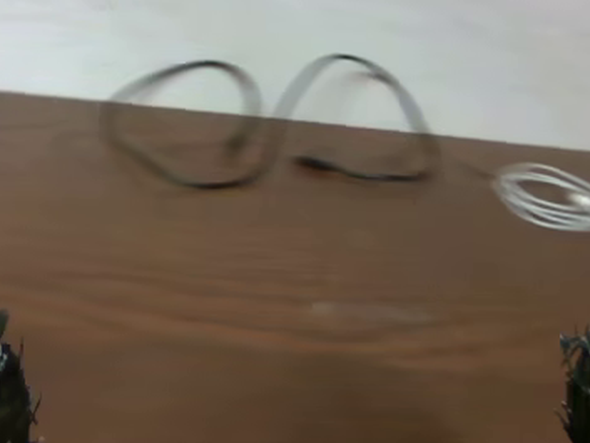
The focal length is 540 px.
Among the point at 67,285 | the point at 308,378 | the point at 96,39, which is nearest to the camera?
the point at 308,378

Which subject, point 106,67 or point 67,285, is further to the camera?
point 106,67

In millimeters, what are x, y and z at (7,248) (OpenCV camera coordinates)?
(-205, 19, 383)

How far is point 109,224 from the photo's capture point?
0.419 m

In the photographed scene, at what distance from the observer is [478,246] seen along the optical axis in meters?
0.437

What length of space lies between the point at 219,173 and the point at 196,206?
0.059 m

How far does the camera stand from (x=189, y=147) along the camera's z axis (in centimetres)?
53.3

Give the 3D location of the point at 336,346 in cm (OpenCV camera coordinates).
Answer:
(2.5, 7.6, 33.5)

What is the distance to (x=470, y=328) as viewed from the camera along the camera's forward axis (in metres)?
0.358

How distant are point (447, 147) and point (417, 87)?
2.88 inches

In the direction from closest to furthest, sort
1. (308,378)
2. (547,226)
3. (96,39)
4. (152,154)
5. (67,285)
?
(308,378), (67,285), (547,226), (152,154), (96,39)

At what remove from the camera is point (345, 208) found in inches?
18.39

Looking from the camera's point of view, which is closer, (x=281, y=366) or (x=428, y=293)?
(x=281, y=366)

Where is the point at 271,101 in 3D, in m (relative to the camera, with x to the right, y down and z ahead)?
(-0.026, -0.134, 0.600)

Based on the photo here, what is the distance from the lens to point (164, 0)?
0.547 metres

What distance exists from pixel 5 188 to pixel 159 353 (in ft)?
0.769

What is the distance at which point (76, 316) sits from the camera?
0.335m

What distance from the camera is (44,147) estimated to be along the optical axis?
508mm

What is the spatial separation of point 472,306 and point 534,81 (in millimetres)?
322

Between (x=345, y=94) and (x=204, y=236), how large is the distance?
0.263 meters

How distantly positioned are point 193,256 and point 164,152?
0.166 m

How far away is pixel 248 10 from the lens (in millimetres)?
550

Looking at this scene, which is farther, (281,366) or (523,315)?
(523,315)
